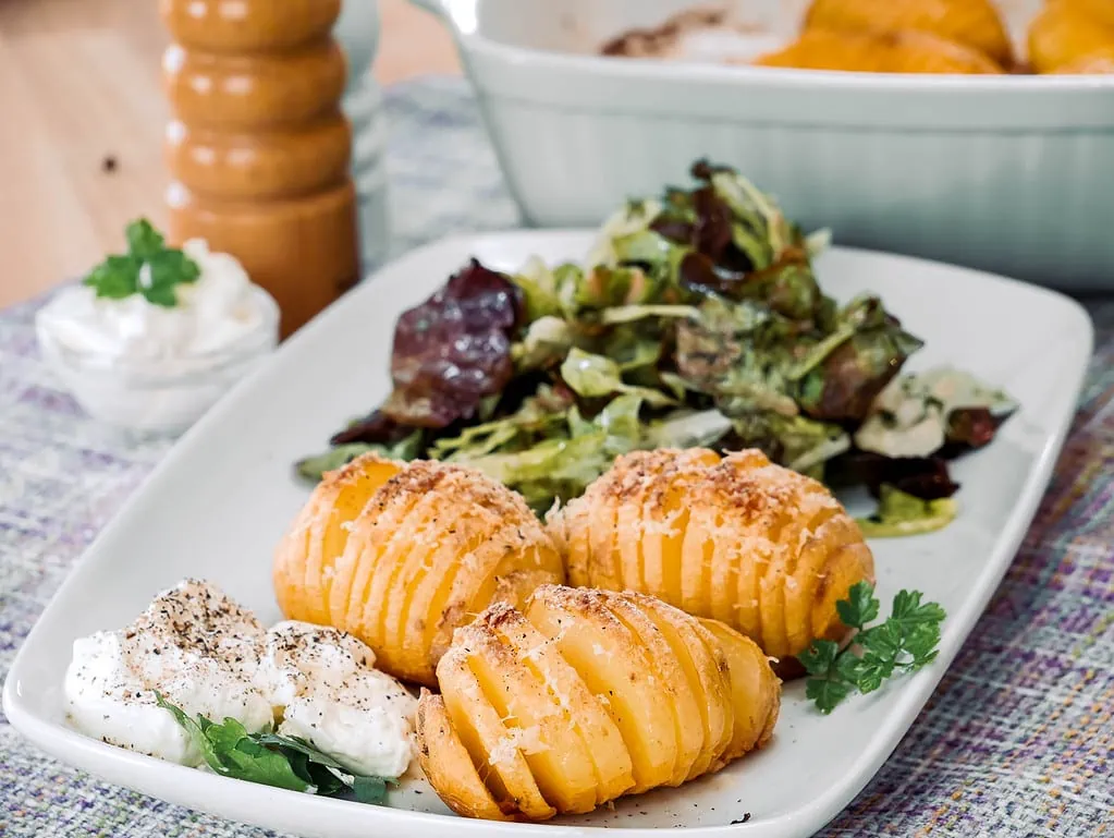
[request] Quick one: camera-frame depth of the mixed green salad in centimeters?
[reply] 59.4 centimetres
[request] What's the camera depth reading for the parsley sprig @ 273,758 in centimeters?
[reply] 44.7 centimetres
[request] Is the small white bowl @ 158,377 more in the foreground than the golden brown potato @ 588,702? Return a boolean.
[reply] false
